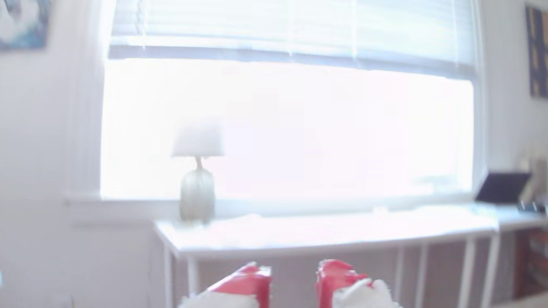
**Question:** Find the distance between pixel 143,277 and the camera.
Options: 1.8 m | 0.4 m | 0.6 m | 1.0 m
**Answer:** 1.8 m

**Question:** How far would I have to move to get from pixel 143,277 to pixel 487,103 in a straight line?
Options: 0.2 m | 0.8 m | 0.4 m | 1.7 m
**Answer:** 1.7 m

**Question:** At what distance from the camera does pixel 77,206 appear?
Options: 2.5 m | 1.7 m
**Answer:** 1.7 m

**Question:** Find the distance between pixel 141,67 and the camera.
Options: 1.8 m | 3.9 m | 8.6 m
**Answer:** 1.8 m

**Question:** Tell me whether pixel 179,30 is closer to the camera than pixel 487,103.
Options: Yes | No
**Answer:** Yes

